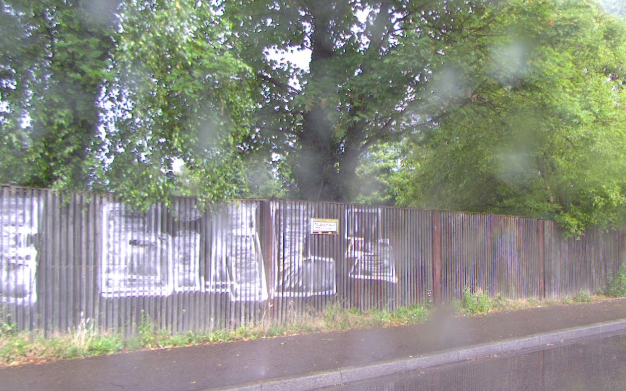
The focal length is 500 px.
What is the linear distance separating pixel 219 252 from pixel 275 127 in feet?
16.6

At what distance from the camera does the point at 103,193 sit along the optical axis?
6.72 meters

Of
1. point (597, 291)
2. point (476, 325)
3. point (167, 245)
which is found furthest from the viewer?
point (597, 291)

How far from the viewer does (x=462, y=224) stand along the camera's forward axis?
35.3 ft

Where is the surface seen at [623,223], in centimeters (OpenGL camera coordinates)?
(958, -84, -1518)

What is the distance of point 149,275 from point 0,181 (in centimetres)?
211

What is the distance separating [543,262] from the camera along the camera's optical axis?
12.6 m

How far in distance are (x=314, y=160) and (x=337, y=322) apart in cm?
318

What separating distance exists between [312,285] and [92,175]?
377 centimetres

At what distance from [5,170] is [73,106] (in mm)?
1700

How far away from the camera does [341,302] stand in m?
8.65

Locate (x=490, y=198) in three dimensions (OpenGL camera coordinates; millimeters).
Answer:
(5293, -92, -14779)

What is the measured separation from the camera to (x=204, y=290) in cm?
736

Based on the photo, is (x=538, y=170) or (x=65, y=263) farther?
(x=538, y=170)

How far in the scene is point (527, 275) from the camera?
39.9 feet

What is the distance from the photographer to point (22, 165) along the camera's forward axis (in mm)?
6269

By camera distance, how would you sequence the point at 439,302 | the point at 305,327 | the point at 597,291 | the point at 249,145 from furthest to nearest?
the point at 597,291 → the point at 249,145 → the point at 439,302 → the point at 305,327

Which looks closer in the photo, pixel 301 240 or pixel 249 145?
pixel 301 240

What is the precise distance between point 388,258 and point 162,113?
503cm

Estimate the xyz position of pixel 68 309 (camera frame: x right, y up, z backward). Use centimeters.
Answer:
(-318, -142, -641)

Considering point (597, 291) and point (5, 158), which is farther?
point (597, 291)

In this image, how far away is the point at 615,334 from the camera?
13.3 meters

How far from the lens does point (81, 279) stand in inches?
256
